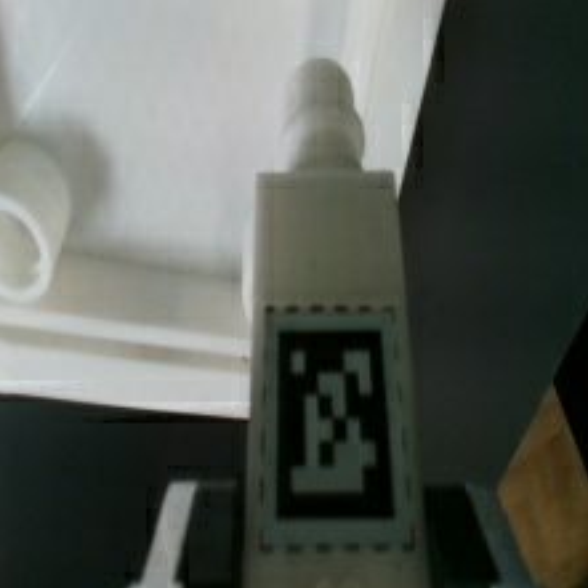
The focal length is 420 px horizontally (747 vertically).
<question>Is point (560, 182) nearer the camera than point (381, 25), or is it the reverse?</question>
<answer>point (381, 25)</answer>
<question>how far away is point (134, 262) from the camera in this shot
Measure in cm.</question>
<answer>about 21.7 cm</answer>
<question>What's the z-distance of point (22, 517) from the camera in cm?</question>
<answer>about 29.8 cm</answer>
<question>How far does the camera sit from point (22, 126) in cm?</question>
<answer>about 18.7 cm</answer>
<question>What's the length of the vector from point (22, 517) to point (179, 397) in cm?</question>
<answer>about 16.4 cm</answer>
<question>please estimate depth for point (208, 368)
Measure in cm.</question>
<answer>about 21.3 cm</answer>
